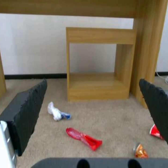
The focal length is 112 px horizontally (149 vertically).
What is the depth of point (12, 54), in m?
1.331
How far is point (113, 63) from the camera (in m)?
1.482
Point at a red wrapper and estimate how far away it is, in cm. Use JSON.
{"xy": [84, 138], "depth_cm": 64.6}
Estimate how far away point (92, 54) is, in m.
1.428
